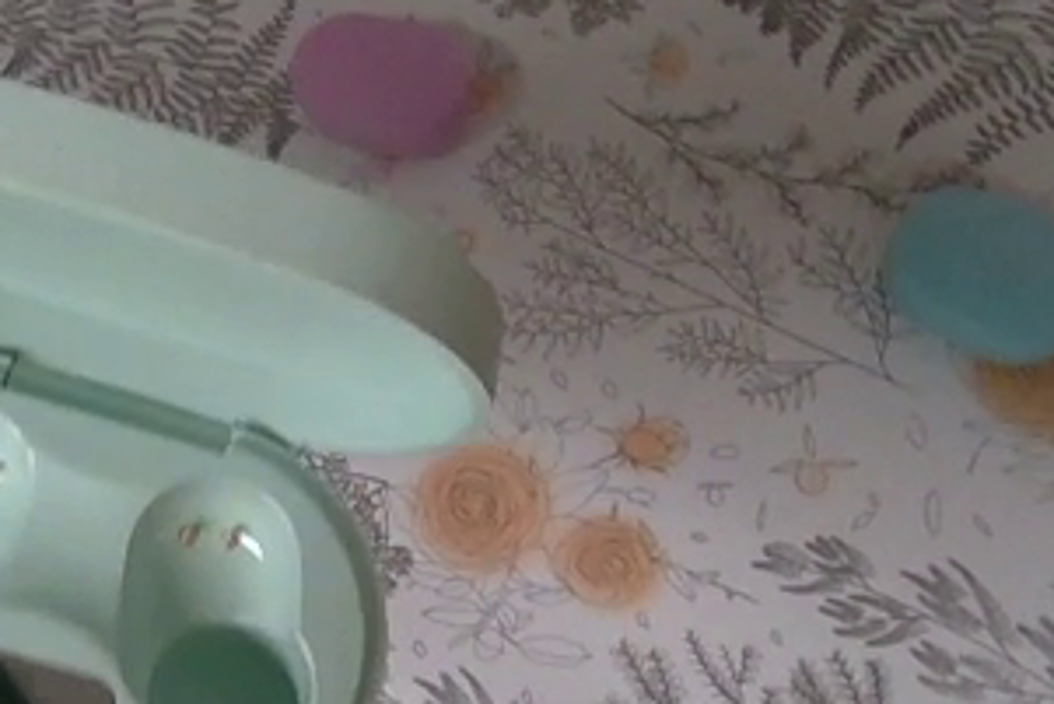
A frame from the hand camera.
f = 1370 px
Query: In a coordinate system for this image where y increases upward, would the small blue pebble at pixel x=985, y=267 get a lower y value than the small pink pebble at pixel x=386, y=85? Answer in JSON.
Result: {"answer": "yes"}
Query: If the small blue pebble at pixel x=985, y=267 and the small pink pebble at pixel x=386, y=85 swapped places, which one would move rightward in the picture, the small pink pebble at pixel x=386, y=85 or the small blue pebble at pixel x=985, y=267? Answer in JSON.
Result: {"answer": "the small pink pebble"}
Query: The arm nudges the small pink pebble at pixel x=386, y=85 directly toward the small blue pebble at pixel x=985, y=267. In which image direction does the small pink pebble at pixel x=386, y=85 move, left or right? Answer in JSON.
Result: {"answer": "right"}
